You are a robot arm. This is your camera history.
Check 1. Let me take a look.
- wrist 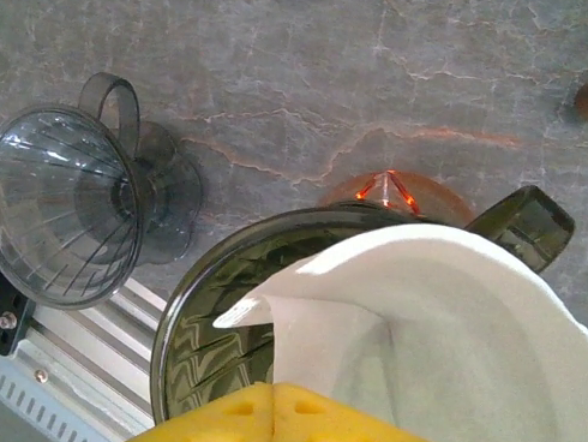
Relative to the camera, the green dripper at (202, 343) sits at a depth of 0.14 m.
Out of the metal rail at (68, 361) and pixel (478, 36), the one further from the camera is the metal rail at (68, 361).
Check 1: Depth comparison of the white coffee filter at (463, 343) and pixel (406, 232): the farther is the white coffee filter at (463, 343).
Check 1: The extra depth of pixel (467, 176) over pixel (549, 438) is 0.16 m.
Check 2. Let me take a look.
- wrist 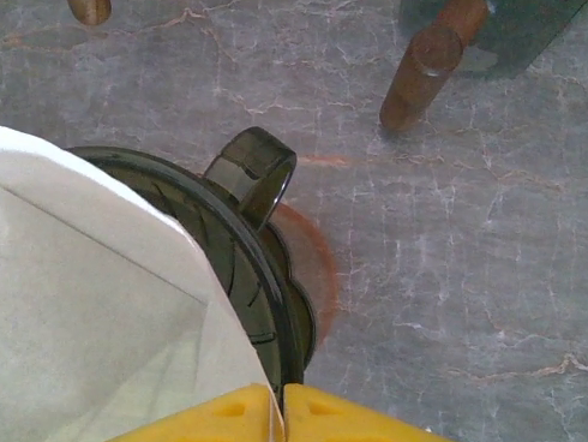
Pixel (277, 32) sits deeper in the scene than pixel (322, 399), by 0.19 m.
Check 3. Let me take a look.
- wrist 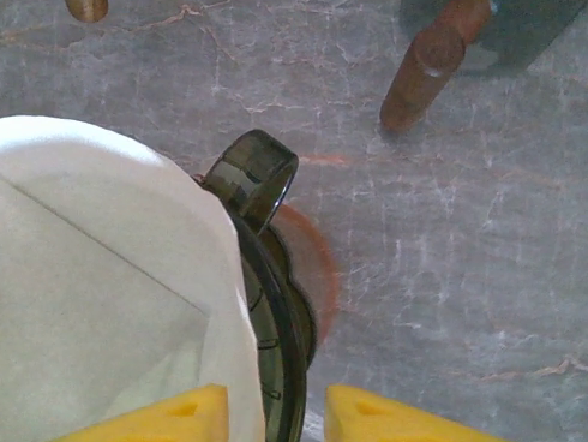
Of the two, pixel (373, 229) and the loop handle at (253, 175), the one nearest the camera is the loop handle at (253, 175).
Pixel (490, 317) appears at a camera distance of 0.25 m.
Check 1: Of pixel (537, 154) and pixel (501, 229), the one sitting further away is pixel (537, 154).
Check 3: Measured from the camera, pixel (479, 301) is 0.25 m away.
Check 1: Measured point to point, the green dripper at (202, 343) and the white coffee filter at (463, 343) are 0.07 m apart.
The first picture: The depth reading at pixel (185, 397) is 0.13 m.
